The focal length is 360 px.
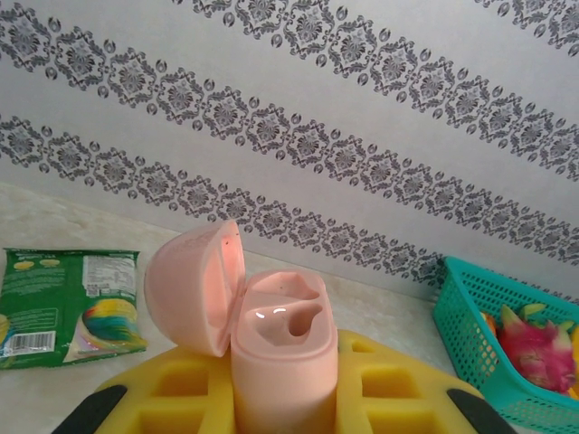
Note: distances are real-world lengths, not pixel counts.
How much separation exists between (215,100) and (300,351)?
444 mm

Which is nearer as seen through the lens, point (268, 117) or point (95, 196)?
point (268, 117)

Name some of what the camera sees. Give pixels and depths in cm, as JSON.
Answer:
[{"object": "green snack packet", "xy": [68, 303], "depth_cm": 35.5}, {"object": "lid", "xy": [194, 285], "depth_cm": 6.4}, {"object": "charging case", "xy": [281, 353], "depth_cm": 6.0}]

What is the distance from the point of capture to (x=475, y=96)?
0.478 m

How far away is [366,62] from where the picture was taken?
0.446 meters

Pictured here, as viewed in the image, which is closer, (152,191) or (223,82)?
(223,82)

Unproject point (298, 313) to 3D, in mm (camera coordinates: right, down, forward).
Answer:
(3, 20, 77)

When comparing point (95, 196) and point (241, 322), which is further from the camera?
point (95, 196)

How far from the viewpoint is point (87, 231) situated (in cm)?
48.5

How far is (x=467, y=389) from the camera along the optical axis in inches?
2.44

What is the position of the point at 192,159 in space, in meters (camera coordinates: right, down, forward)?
(-0.128, -0.085, 0.499)

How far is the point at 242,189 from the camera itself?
1.737ft

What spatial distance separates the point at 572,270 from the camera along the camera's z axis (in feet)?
2.196

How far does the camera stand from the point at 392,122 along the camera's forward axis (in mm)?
490

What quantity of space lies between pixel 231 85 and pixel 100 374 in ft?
1.166

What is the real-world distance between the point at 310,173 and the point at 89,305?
0.328 m

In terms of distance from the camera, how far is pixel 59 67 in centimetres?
42.4

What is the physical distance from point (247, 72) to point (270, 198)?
0.596ft
